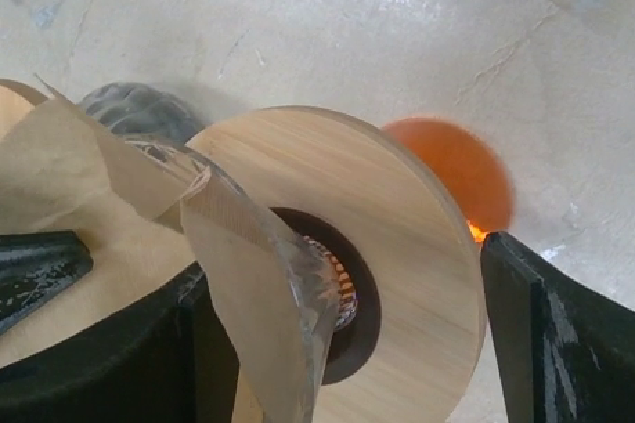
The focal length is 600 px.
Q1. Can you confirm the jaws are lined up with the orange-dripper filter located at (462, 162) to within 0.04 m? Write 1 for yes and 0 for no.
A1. 0

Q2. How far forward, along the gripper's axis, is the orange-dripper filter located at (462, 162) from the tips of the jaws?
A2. 0.144 m.

